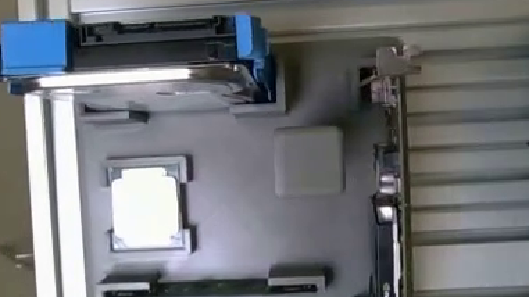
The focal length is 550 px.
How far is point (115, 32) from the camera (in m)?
0.212
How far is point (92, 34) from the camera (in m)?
0.214
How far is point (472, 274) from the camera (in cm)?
35.8
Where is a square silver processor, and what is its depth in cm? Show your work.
Position in the image: (146, 185)
Edge pixels: (146, 158), (152, 253)
Size in pixels = √((152 - 146)² + (253 - 158)²) = 95 px
Physical size ≈ 6.1 cm
Distance = focal length · physical size / size in pixels = 550 · 6.1 / 95 = 35.3 cm
